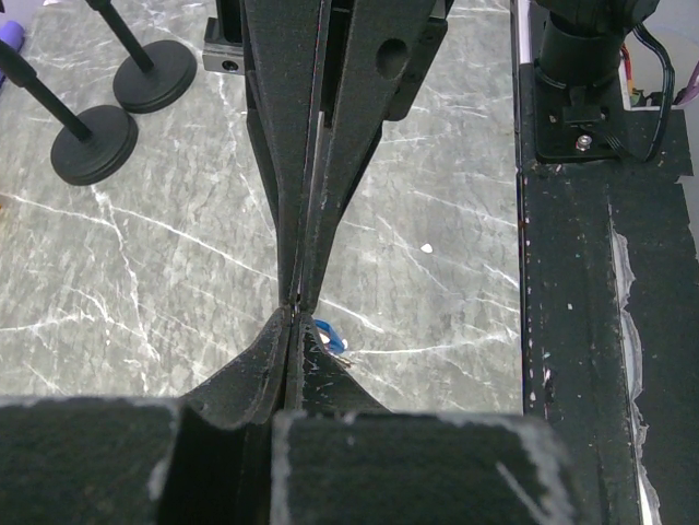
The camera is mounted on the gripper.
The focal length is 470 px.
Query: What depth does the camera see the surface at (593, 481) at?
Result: roughly 312 mm
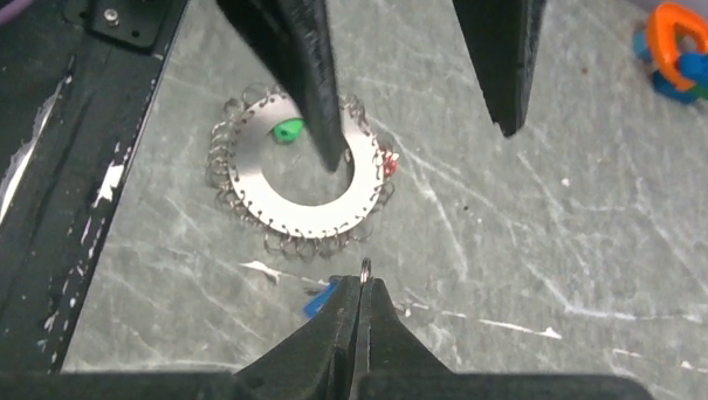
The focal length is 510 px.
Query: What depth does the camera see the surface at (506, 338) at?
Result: roughly 482 mm
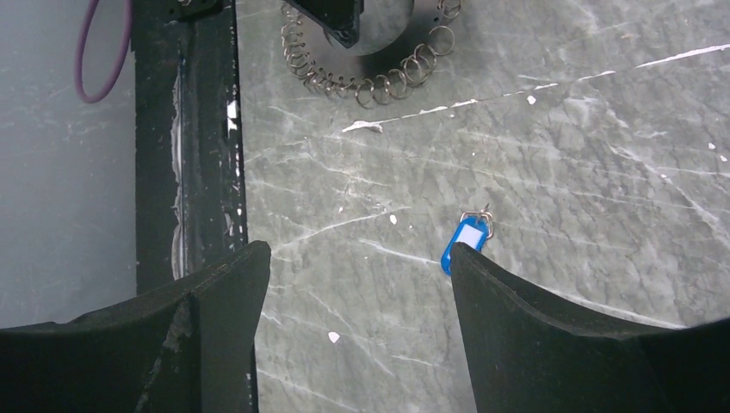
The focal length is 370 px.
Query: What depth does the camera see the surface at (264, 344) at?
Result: roughly 316 mm
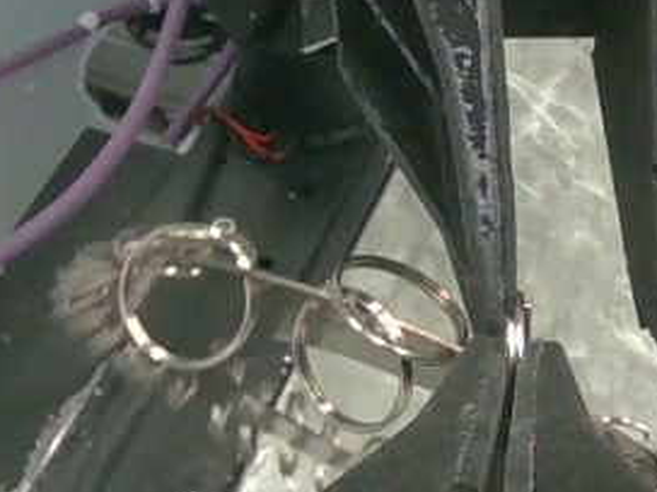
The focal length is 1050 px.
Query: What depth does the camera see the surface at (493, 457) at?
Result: roughly 101 mm
